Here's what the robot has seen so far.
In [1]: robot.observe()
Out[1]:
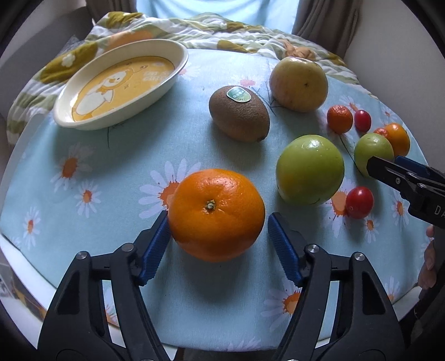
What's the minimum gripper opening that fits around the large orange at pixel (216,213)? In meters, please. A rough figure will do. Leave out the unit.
0.05
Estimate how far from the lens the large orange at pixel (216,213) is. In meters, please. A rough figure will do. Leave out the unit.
0.08
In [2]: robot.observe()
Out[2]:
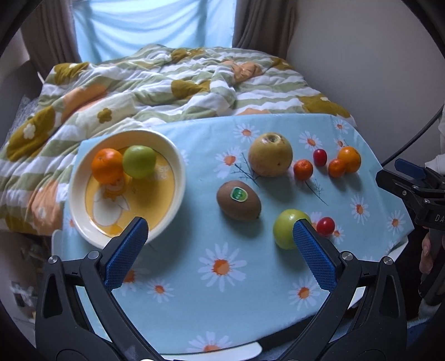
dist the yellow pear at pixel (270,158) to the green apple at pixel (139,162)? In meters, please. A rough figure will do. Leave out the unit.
0.18
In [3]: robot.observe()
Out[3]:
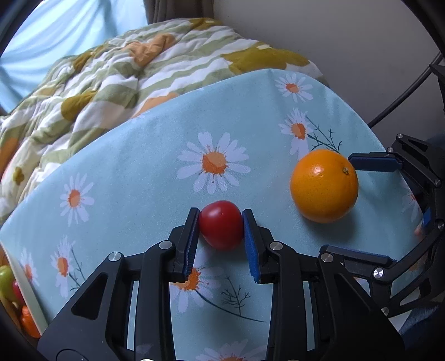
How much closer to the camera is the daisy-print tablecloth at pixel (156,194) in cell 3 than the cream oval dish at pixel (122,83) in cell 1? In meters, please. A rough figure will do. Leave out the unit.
0.06
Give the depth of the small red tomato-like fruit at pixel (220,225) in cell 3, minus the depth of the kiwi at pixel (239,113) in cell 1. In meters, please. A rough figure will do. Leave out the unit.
-0.03
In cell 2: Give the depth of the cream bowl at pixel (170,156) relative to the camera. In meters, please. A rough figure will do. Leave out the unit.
0.26
